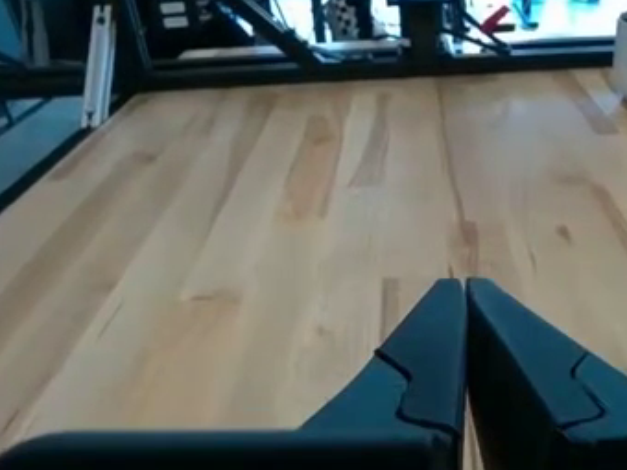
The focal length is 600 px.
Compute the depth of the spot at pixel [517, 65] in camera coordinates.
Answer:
0.697 m
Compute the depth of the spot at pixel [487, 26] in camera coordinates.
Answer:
0.719 m
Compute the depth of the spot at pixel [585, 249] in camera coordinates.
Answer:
0.378 m
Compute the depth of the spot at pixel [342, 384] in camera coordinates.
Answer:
0.316 m
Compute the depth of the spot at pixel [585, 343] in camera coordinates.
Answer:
0.308 m
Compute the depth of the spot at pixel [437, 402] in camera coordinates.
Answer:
0.063 m
